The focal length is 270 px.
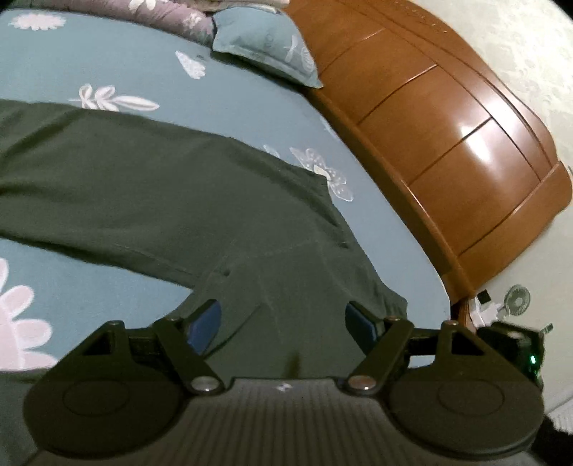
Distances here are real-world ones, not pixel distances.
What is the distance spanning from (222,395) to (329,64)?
1018 mm

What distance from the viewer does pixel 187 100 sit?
0.34 metres

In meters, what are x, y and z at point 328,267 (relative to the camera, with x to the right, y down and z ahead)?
(0.050, 0.030, 0.297)

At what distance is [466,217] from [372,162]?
12.82 inches

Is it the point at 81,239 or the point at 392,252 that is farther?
the point at 392,252

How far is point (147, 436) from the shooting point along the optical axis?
0.130ft

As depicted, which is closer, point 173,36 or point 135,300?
point 135,300

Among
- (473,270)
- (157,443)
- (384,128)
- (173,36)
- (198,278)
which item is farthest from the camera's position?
(384,128)

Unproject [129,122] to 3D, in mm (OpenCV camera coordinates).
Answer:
(-166, -128, 232)

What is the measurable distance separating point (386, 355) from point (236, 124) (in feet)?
1.33

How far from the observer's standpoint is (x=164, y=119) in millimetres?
281

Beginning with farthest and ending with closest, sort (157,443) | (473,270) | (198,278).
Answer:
1. (473,270)
2. (198,278)
3. (157,443)

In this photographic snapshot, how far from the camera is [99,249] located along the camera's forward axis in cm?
14.6

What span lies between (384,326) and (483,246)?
2.399 feet

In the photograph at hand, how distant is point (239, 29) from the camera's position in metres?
0.56

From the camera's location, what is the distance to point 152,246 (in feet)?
0.58

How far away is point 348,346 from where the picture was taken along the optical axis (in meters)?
0.25

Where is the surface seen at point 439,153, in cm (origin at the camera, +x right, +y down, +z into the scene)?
(45.0, -25.5, 65.3)

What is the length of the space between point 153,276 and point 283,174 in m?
0.24

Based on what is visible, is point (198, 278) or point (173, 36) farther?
point (173, 36)

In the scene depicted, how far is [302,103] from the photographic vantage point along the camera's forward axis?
795mm

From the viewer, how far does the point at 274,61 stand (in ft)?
2.19

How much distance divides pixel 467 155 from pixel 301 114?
0.50 m
